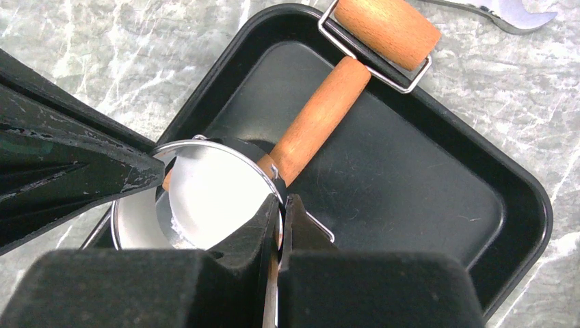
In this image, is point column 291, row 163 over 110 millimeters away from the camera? yep
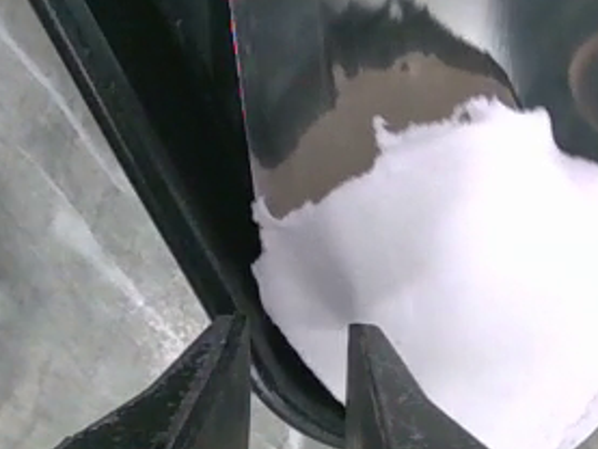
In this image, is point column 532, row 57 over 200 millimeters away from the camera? nope
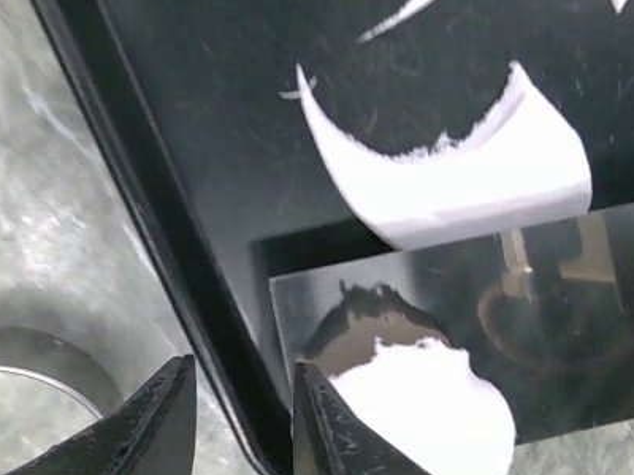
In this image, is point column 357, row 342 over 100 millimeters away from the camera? yep
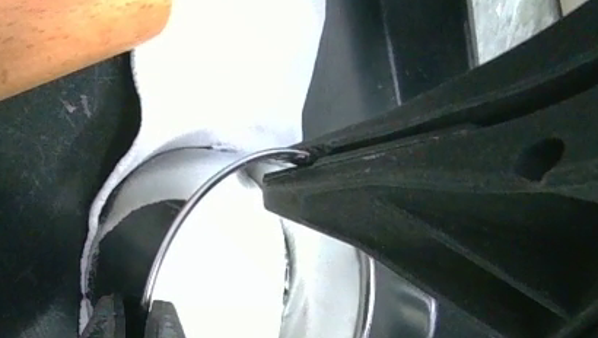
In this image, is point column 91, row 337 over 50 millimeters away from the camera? yep
